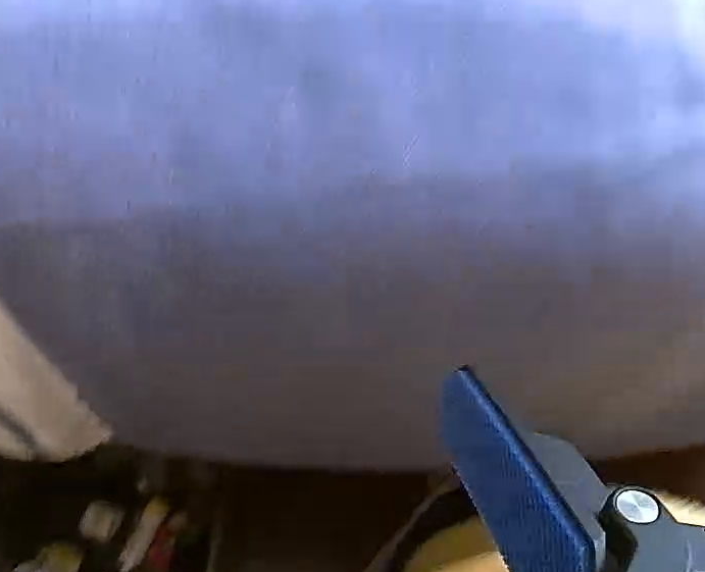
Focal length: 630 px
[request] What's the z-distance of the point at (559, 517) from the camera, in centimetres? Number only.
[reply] 8.2
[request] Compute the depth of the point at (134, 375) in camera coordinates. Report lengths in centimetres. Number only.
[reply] 22.7
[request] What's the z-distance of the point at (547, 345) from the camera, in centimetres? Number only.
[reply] 20.2
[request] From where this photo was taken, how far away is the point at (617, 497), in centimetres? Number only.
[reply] 8.2
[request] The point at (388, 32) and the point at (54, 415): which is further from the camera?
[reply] point at (54, 415)
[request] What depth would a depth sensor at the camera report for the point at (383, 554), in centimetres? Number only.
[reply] 52.4
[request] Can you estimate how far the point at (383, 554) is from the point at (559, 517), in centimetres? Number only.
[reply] 48.6
